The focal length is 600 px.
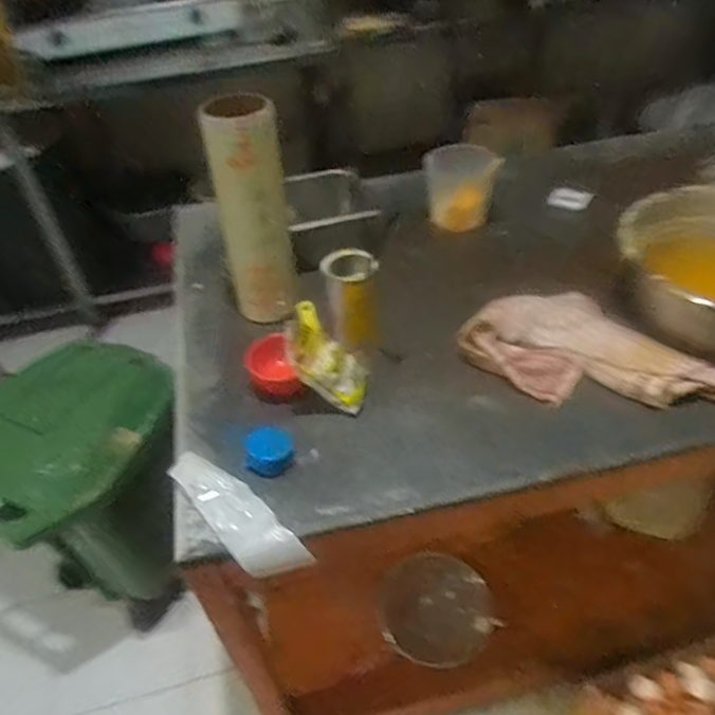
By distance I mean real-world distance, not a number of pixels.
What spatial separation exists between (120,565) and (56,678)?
0.28 meters

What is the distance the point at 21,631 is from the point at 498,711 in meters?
1.18

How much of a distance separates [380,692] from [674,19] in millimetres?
2464

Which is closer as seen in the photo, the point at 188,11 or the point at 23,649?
the point at 23,649

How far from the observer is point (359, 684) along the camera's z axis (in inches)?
50.27

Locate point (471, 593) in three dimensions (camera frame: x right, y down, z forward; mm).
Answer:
(242, 503, 1286)

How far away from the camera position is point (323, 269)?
2.670ft

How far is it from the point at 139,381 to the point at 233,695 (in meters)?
0.80

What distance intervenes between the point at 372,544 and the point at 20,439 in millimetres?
715

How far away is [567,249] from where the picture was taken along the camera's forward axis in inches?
47.91

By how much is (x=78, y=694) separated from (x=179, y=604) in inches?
11.08

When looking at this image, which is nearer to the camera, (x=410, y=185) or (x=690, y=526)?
(x=410, y=185)

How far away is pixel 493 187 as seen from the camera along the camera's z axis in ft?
3.74

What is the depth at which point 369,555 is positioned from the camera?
1.30 m

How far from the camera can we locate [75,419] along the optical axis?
1119 mm

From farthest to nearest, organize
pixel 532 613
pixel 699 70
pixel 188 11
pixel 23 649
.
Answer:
pixel 699 70 → pixel 188 11 → pixel 23 649 → pixel 532 613

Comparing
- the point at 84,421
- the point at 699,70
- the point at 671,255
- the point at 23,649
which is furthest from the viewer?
the point at 699,70

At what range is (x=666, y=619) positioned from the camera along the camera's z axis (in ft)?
4.95

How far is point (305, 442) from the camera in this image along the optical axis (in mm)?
762

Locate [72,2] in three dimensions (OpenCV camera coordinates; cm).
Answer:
(-89.9, -111.9, 190.5)

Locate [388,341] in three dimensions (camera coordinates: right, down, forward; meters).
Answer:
(0.059, -0.031, 1.141)

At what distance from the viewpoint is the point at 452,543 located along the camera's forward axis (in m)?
1.29

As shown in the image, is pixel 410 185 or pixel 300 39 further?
pixel 300 39
